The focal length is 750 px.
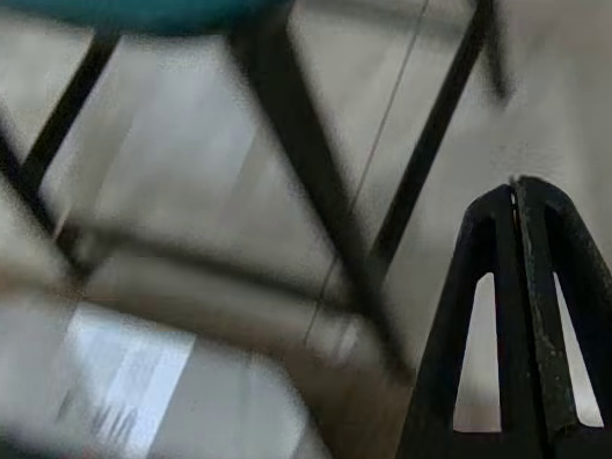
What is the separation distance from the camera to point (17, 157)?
732mm

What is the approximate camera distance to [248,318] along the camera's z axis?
86.9 cm

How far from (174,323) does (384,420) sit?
0.866ft

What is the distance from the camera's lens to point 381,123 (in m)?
0.935

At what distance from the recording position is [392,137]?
36.39 inches

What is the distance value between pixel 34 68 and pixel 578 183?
728 mm

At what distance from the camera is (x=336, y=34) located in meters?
1.007

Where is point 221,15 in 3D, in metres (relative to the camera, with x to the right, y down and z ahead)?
(-0.035, -0.094, 0.344)

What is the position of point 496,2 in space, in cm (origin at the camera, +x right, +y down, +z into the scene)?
(19.1, -22.8, 73.1)

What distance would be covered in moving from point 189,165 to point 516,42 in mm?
443

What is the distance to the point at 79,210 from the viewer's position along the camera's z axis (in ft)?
3.194

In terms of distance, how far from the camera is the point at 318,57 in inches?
39.27

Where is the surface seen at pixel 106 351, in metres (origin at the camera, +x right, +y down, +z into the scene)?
(-0.142, 0.090, 0.589)

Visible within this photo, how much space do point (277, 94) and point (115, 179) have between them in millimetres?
573

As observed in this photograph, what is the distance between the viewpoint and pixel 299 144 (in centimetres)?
48.6

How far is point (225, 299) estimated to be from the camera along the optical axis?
88.5 cm

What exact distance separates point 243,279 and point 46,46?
20.87 inches

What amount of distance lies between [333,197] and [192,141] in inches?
18.95
